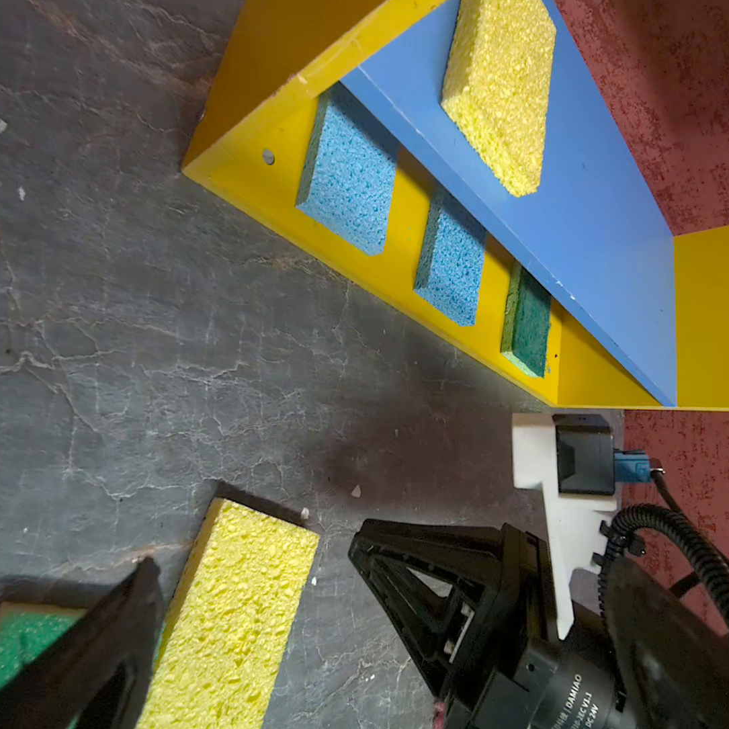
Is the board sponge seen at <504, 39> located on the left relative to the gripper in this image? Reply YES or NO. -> NO
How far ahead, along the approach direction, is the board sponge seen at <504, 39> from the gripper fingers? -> 213 millimetres
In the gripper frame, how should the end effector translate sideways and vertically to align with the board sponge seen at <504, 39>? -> right by 66 millimetres / up by 108 millimetres
